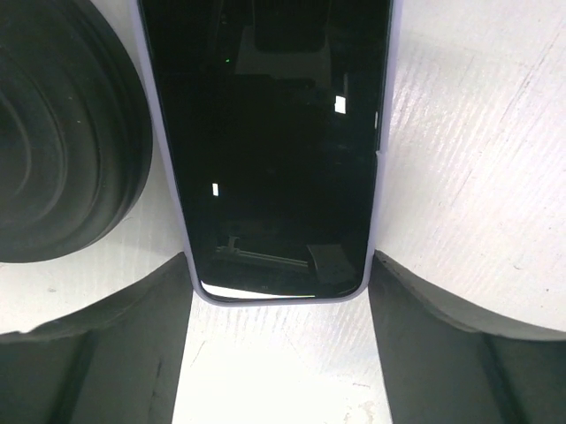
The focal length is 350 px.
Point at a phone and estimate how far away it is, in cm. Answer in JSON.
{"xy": [270, 93], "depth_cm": 10.7}
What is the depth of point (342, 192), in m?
0.125
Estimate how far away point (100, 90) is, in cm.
10.3
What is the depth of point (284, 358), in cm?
18.6
